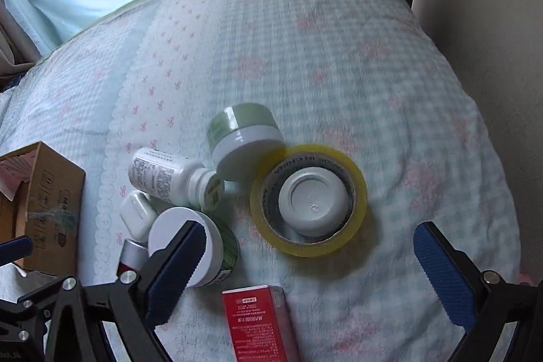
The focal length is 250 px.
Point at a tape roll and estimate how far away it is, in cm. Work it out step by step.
Location: (279, 163)
Edge pixels: (250, 201), (367, 201)
Span in the image = 367 - 250 = 117 px
True span: about 9.6 cm
Depth = focal length * true span / span in the image = 250 * 9.6 / 117 = 20.5 cm
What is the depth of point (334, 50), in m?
0.311
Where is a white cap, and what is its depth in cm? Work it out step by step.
Location: (313, 197)
Edge pixels: (298, 170), (329, 232)
Span in the image = sqrt((329 - 298)^2 + (232 - 170)^2) = 69 px
True span: about 5.5 cm
Depth = focal length * true span / span in the image = 250 * 5.5 / 69 = 19.9 cm
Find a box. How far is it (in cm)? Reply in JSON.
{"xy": [268, 360], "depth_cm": 13.6}
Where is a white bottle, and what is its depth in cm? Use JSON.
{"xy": [181, 181], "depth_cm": 20.2}
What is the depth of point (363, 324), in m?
0.175
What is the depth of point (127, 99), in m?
0.307
